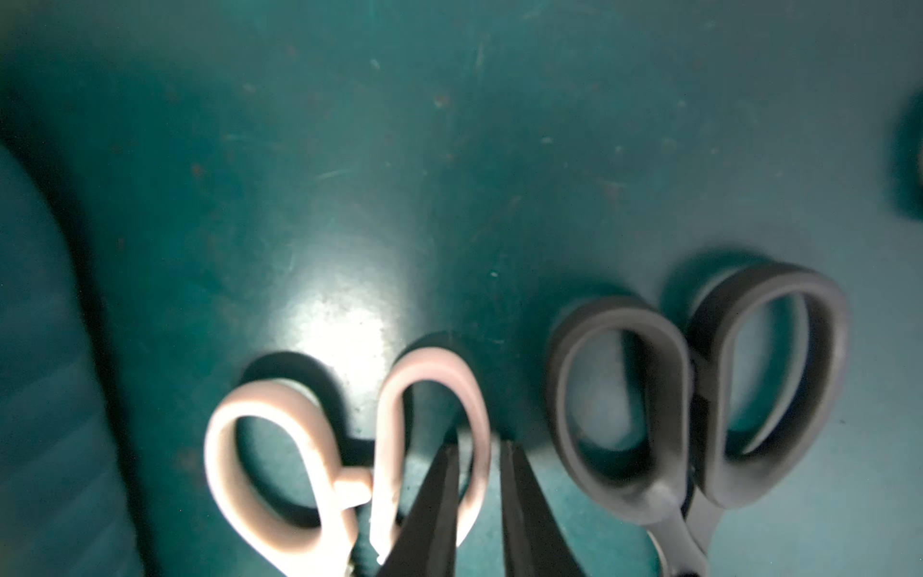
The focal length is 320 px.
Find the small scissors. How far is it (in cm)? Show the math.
Location: (687, 375)
Edges: (593, 499), (784, 263)
Apparent size = √((784 - 593)² + (499 - 263)²) = 304 px
True size ≈ 7.0 cm
Distance = focal length · true size / apparent size = 320 · 7.0 / 304 = 7.4 cm
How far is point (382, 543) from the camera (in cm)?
9.1
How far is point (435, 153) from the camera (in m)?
0.071
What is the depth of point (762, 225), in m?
0.076
